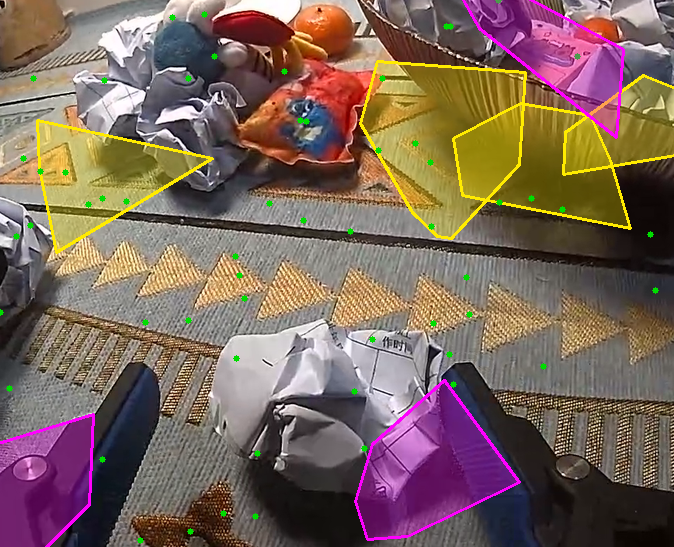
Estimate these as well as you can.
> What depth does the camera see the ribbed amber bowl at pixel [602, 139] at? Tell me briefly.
Around 12.5 cm.
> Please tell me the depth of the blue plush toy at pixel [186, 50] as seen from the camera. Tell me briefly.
Somewhere near 19.5 cm.
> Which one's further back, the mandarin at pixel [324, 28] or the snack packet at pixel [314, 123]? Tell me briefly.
It's the mandarin.
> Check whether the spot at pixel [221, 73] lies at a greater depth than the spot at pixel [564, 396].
yes
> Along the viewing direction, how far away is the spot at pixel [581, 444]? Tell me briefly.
Roughly 12.8 cm.
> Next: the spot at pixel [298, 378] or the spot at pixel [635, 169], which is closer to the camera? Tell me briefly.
The spot at pixel [298, 378] is the nearer one.
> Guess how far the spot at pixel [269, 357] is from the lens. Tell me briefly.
That's 11.4 cm.
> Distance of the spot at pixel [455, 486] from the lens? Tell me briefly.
It's 12.7 cm away.
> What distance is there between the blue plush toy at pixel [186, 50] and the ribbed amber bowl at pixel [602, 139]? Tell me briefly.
Roughly 17.7 cm in a straight line.
